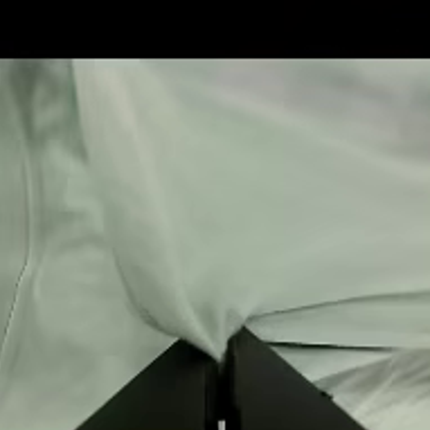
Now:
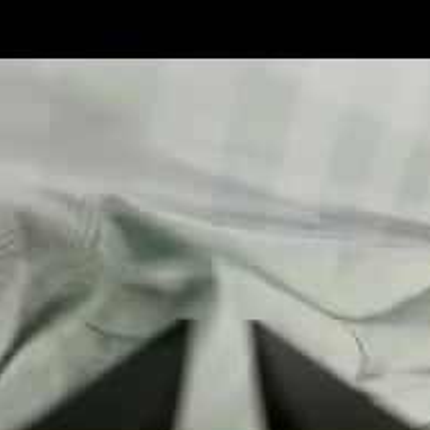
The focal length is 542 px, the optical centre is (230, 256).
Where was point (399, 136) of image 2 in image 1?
out of view
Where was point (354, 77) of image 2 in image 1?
out of view
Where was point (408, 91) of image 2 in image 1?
out of view
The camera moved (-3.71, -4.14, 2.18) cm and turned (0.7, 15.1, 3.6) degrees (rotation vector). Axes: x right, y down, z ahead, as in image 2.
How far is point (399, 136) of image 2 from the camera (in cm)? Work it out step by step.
Same point in image 1: out of view, so can't triangulate
Depth ≈ 32.8 cm
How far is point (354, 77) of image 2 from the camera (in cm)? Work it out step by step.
Same point in image 1: out of view, so can't triangulate
Depth ≈ 28.3 cm
